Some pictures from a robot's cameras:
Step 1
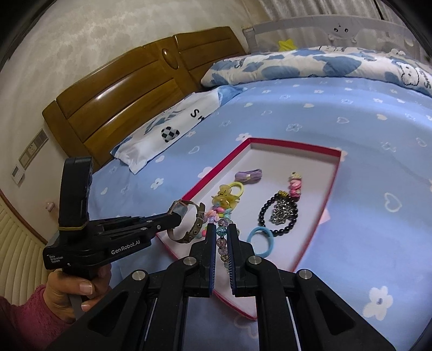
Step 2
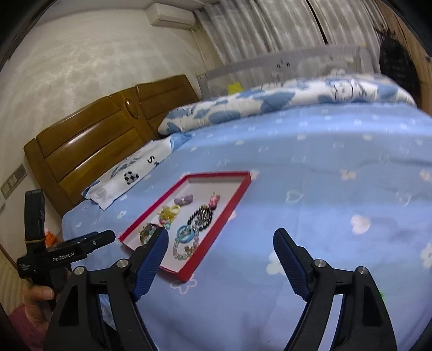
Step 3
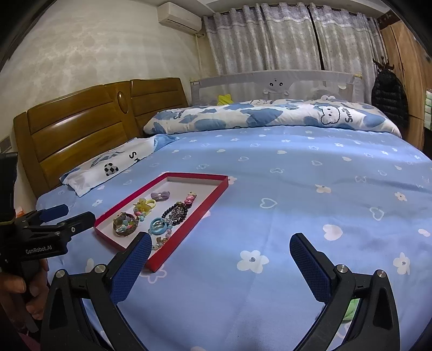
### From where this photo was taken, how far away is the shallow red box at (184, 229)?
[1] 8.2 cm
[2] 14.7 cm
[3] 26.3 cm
3

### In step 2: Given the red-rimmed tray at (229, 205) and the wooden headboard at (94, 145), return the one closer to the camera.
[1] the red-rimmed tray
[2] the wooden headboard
1

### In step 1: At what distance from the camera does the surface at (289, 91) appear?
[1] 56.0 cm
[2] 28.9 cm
1

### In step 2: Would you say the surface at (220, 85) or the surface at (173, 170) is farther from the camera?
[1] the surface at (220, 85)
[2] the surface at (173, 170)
1

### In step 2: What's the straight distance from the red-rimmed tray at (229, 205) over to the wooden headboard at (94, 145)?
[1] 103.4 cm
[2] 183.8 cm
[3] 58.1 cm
1

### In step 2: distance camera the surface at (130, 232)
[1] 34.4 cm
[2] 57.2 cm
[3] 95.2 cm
1

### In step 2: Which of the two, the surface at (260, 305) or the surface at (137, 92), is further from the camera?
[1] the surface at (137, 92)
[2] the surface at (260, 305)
1

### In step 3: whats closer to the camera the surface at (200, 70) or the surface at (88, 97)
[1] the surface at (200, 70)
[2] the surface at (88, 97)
2

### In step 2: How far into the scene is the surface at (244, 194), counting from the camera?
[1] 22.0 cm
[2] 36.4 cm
2

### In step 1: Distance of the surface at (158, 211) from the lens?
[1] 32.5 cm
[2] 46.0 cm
1

